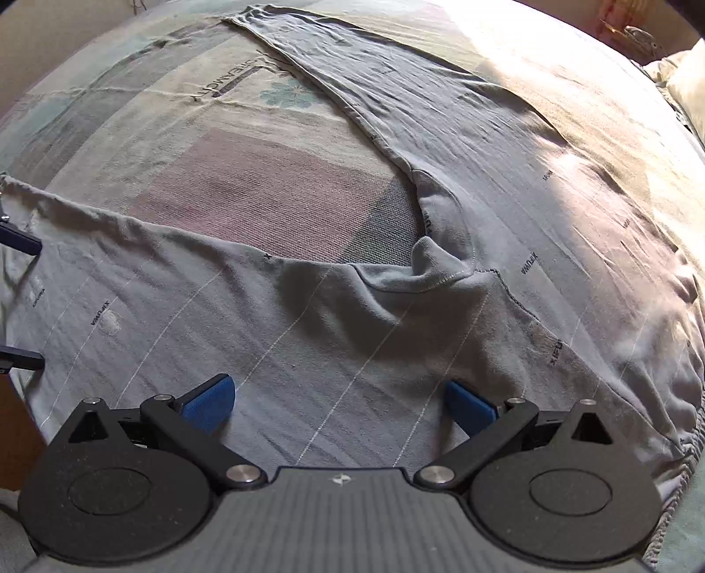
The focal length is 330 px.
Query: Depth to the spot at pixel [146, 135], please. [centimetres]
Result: 24.7 centimetres
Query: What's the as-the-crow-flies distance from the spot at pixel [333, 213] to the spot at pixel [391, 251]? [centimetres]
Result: 4.4 centimetres
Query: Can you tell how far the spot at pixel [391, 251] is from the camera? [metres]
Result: 0.185 metres
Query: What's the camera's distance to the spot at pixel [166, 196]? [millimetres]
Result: 209 millimetres
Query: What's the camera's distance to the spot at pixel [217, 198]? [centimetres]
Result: 20.6 centimetres
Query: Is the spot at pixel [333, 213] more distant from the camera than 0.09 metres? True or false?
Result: True
